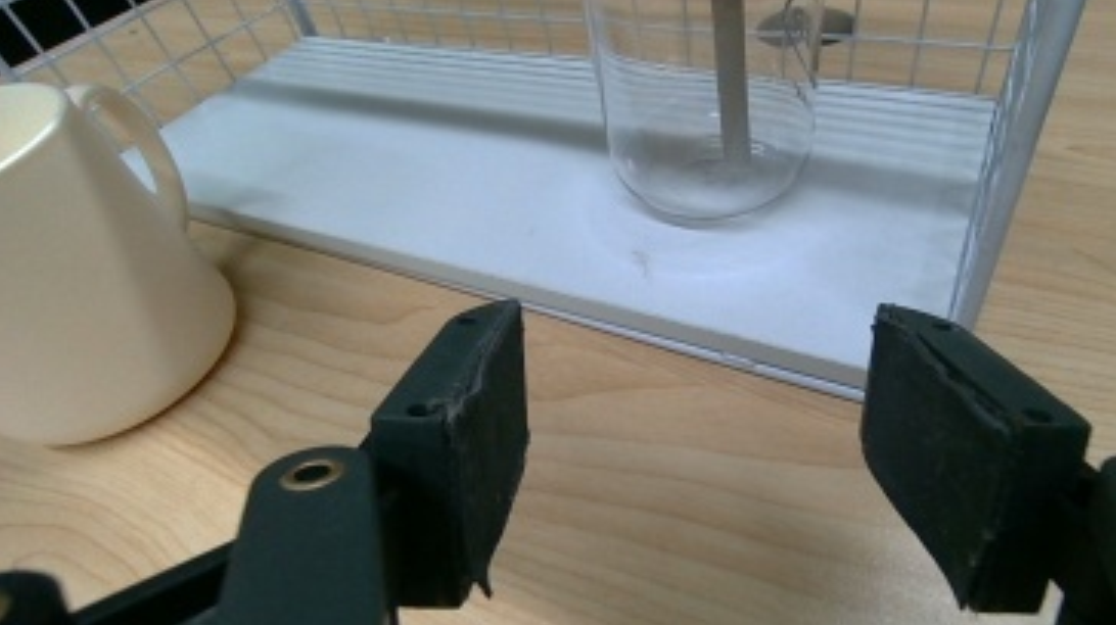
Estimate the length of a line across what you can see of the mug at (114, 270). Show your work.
Physical size ≈ 12.2 cm
Edges: (114, 90), (114, 430)
Size in the image = 430 - 90 = 340 px
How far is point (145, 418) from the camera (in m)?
0.225
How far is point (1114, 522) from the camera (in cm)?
6.3
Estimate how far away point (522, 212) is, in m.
0.252
